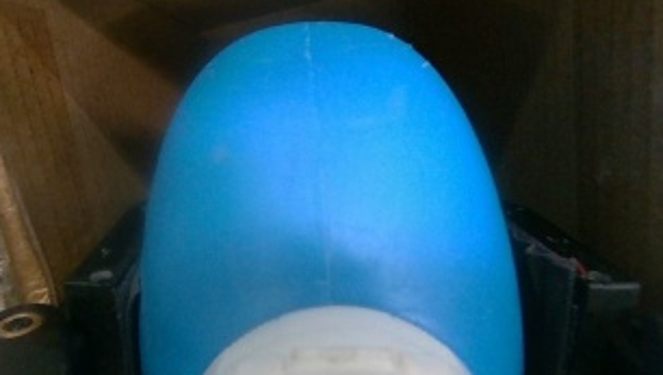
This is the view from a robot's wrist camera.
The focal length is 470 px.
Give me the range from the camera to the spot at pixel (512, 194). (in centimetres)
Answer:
12 cm.
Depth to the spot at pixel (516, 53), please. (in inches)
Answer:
4 in.
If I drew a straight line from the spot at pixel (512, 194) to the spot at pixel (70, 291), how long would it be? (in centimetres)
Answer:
10 cm.
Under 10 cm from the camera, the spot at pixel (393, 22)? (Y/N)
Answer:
N.
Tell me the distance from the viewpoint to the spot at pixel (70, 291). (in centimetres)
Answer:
6 cm.
